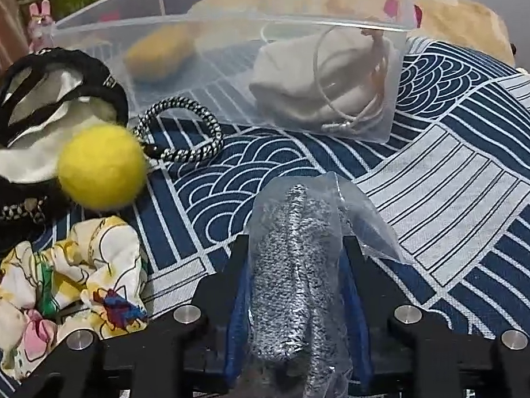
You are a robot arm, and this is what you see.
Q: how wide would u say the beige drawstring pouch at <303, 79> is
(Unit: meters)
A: 0.071 m.
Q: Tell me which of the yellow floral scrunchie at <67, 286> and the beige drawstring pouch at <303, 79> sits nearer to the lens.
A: The yellow floral scrunchie.
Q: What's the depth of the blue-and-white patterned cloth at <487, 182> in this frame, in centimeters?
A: 16.0 cm.
